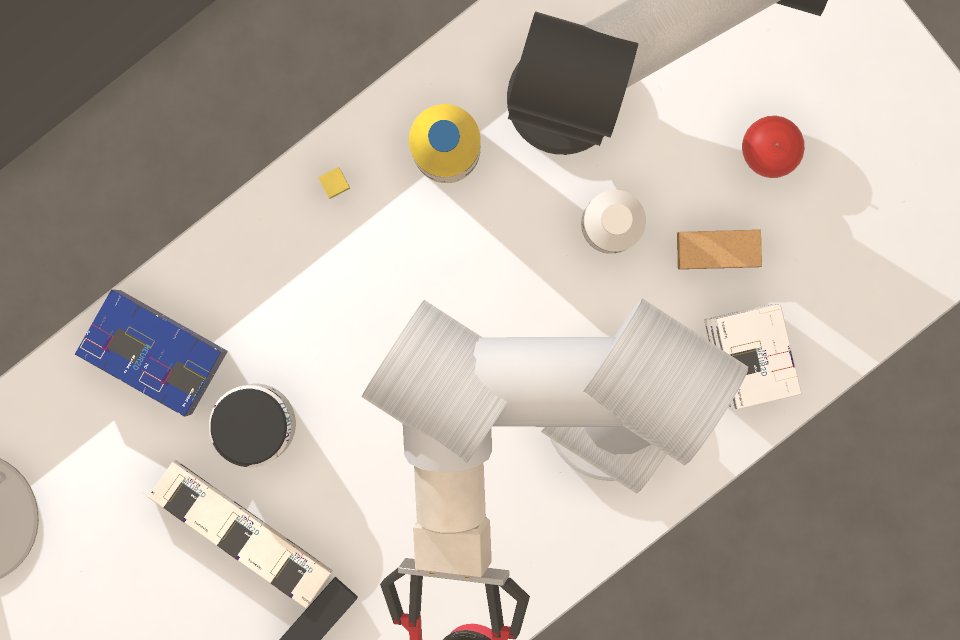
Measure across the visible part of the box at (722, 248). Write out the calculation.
Real span ~ 8.5 cm
Edge pixels: (677, 250), (761, 248)
Span in the image = sqrt((761 - 677)**2 + (250 - 248)**2) = 84 px
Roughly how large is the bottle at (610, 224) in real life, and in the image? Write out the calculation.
Real span ~ 6.4 cm
Edge pixels: (590, 245), (636, 199)
Span in the image = sqrt((636 - 590)**2 + (245 - 199)**2) = 65 px
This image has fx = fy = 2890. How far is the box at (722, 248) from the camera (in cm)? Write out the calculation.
Distance = focal length * real span / span in the image = 2890 * 8.5 / 84 = 292.4 cm
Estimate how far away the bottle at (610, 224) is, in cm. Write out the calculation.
Distance = focal length * real span / span in the image = 2890 * 6.4 / 65 = 284.6 cm
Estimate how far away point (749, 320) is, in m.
2.792
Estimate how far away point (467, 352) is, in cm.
252.6
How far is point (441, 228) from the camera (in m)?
2.952
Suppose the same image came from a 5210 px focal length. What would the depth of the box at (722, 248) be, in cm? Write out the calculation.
Distance = focal length * real span / span in the image = 5210 * 8.5 / 84 = 527.2 cm
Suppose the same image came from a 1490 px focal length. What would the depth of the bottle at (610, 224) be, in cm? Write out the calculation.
Distance = focal length * real span / span in the image = 1490 * 6.4 / 65 = 146.7 cm
